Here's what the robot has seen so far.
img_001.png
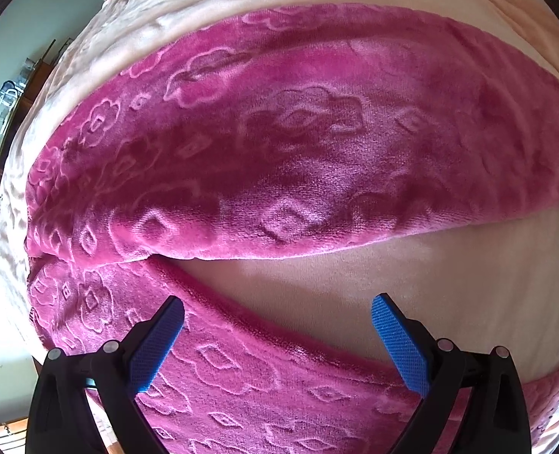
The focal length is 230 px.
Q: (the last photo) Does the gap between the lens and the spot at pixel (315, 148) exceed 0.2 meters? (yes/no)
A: No
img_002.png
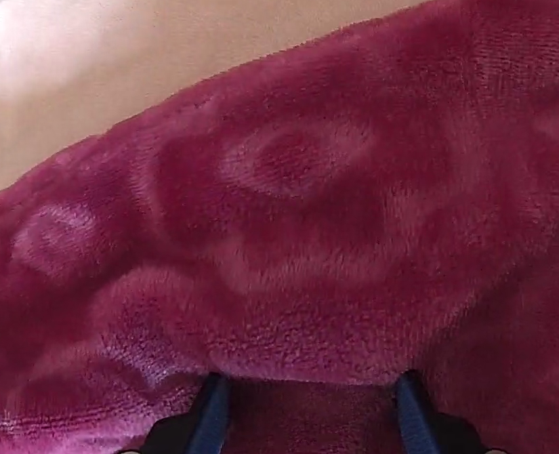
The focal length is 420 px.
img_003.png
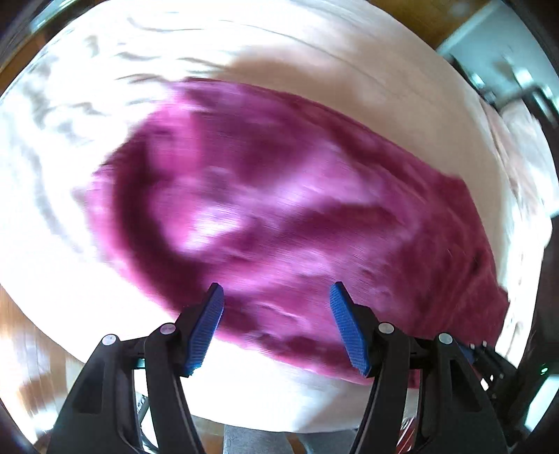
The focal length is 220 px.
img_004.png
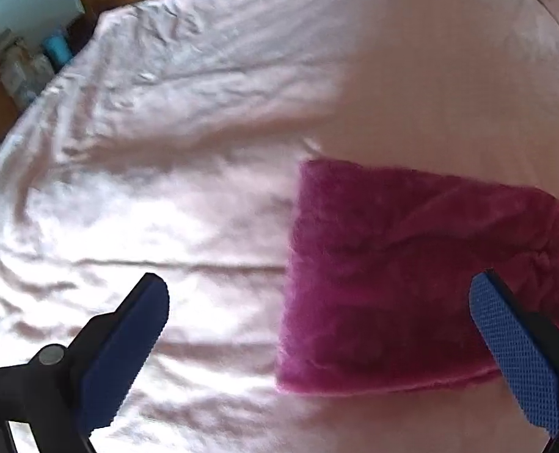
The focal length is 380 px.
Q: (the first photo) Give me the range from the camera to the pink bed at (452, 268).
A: Approx. 0.126 meters
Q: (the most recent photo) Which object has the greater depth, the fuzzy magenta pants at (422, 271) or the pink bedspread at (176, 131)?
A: The pink bedspread
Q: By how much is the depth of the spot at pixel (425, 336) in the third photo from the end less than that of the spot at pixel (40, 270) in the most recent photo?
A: 0.417 meters
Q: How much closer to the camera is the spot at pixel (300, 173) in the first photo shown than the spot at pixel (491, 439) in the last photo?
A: 0.161 meters
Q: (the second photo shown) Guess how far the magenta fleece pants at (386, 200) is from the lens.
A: Approx. 0.104 meters
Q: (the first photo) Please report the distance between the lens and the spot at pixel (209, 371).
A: Approx. 0.147 meters
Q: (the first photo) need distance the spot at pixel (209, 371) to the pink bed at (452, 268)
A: Approx. 0.190 meters
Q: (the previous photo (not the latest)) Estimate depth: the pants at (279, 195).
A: Approx. 0.170 meters
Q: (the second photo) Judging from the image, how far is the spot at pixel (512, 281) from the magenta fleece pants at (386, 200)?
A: Approx. 0.042 meters
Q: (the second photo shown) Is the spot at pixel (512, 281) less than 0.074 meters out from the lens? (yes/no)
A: No
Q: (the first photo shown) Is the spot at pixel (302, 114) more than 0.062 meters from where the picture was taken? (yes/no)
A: Yes
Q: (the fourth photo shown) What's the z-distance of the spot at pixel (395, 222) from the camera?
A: Approx. 0.360 meters
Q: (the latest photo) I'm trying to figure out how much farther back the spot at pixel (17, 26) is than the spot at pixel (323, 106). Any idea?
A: Approx. 1.516 meters
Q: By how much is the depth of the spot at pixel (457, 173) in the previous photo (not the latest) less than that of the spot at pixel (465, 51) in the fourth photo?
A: 0.462 meters
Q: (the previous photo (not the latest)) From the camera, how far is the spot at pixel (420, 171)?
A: Approx. 0.215 meters
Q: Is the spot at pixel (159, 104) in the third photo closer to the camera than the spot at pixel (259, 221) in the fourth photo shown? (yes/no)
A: Yes
